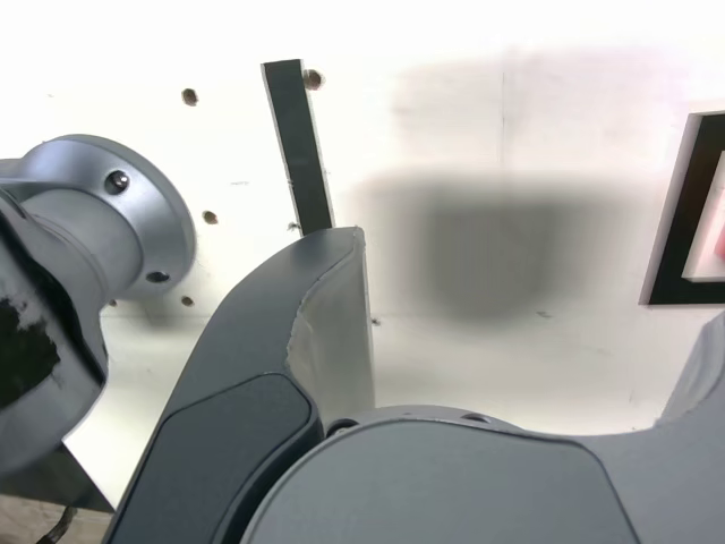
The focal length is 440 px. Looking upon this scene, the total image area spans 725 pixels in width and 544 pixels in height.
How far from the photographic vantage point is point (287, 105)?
216 mm

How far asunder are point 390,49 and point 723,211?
7.07 inches

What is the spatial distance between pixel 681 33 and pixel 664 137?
0.043 m

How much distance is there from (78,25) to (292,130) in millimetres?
111

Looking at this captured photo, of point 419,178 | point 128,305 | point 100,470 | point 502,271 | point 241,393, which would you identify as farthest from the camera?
point 100,470

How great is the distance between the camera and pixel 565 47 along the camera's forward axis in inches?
7.34

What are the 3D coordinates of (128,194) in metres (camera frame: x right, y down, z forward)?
(-0.124, -0.042, 0.237)

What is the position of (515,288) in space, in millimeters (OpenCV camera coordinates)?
(91, 9, 255)

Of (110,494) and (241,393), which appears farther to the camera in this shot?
(110,494)

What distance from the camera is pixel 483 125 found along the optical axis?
0.208 meters

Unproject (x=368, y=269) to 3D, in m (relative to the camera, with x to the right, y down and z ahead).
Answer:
(0.006, -0.002, 0.262)

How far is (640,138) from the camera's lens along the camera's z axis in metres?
0.202

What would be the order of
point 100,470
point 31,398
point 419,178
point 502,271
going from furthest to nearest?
1. point 100,470
2. point 502,271
3. point 419,178
4. point 31,398

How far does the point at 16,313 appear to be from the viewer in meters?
0.174

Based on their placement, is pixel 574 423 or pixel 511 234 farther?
pixel 574 423

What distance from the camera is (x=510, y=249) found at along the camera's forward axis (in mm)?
242

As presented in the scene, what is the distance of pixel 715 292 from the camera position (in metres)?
0.239

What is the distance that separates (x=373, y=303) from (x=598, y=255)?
0.426ft

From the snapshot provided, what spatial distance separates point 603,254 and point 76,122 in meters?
0.292

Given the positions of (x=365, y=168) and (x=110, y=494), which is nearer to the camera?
(x=365, y=168)

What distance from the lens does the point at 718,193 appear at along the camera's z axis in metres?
0.210

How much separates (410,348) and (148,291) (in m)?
0.171

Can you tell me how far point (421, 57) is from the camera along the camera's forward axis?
0.644 feet
